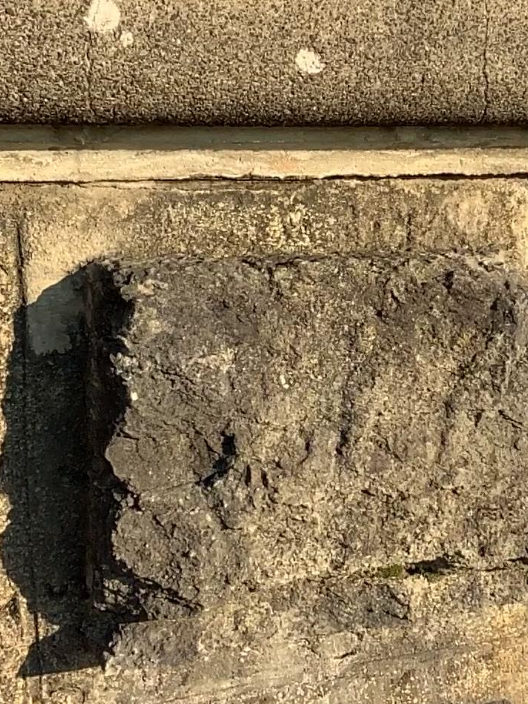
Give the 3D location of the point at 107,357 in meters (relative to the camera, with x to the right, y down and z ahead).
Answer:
(-0.11, 0.00, 0.87)

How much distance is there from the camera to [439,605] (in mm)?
1022

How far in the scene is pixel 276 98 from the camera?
32.7 inches

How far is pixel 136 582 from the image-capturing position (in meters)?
0.91

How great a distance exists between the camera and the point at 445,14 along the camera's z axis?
835mm

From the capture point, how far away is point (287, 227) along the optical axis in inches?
37.8

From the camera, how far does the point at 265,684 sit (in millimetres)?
1043

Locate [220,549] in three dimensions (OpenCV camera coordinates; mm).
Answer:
(-32, 146, 900)

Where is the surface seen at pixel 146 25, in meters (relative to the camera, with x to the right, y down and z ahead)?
(-0.08, -0.21, 0.77)

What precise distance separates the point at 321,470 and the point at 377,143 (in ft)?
0.93

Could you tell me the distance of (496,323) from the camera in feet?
3.12

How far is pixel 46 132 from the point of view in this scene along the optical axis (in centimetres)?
88

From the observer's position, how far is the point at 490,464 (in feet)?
3.19
